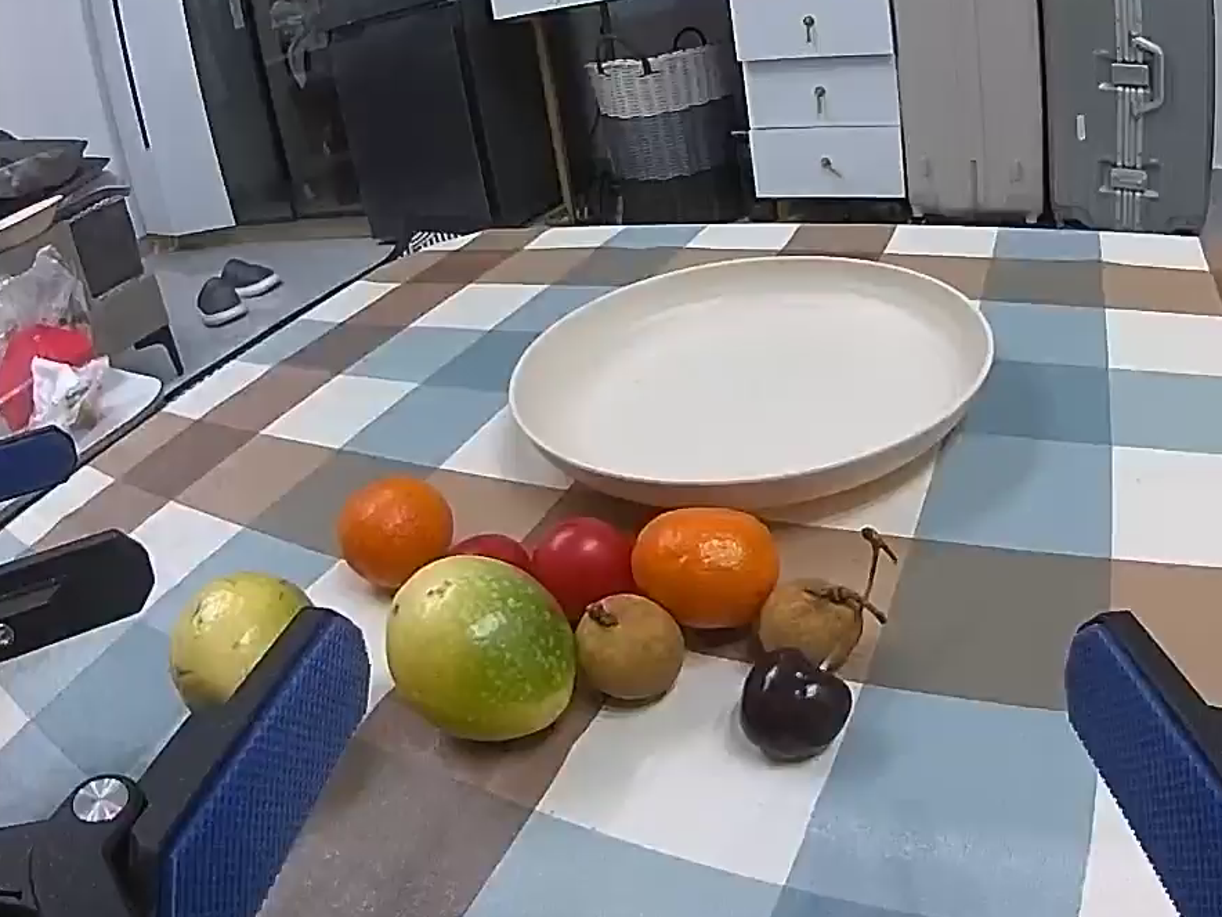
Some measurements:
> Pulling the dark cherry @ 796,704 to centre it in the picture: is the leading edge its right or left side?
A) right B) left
B
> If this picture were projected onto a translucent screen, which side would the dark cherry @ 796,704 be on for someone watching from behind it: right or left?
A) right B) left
B
